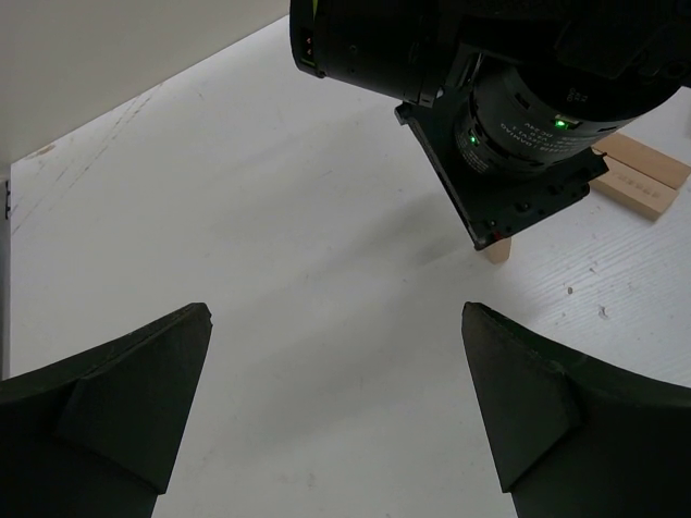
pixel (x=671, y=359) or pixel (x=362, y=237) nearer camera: pixel (x=671, y=359)
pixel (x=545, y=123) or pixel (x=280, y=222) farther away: pixel (x=280, y=222)
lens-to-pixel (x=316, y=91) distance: 49.7 cm
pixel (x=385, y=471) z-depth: 31.4 cm
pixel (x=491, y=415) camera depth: 11.9 cm
